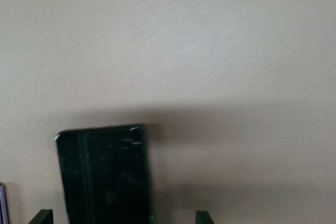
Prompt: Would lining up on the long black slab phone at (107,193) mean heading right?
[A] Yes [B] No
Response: B

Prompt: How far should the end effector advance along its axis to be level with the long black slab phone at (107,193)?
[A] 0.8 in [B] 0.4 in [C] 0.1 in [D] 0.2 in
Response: A

